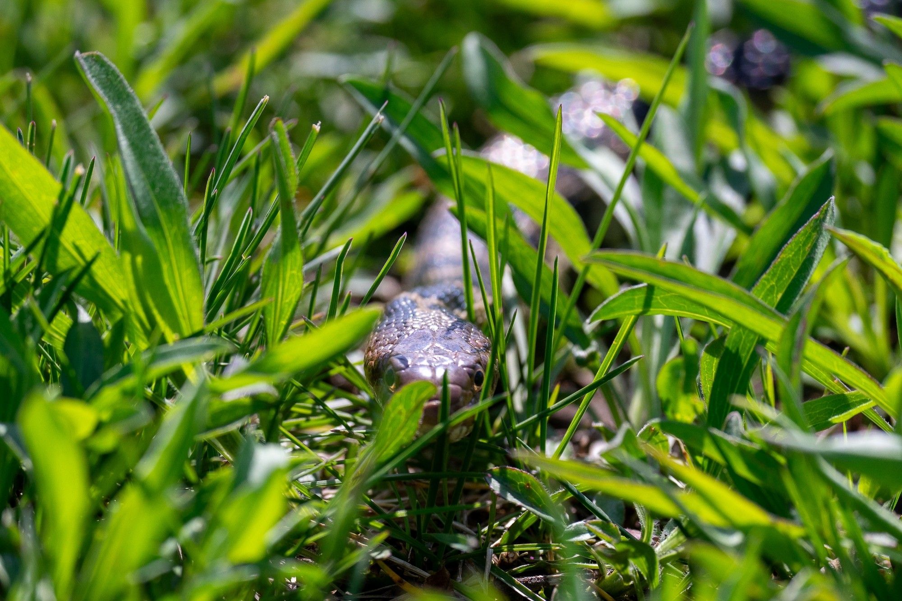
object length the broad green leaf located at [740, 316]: 0.093 m
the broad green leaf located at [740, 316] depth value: 0.282 m
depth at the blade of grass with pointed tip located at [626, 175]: 0.329 m
